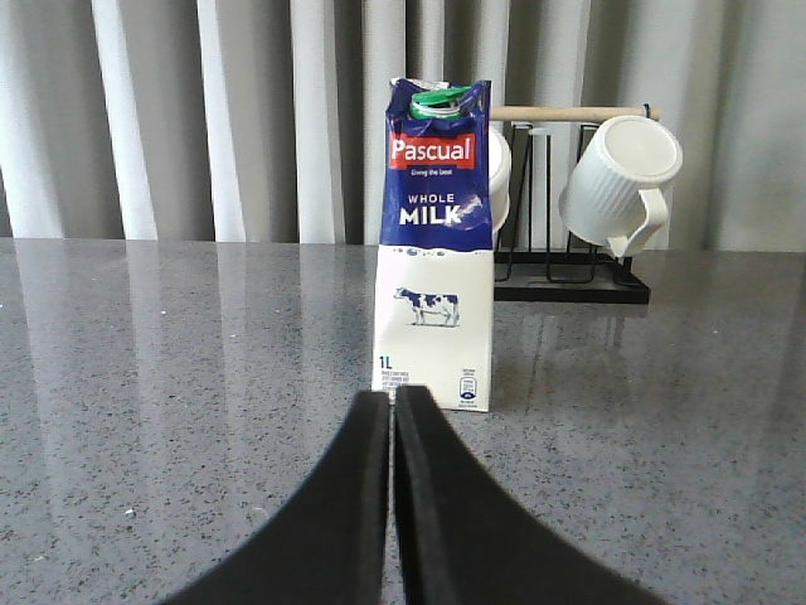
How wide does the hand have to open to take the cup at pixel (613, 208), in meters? 0.083 meters
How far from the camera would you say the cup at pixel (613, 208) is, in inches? 21.1 inches
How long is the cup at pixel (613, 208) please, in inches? 4.6 inches
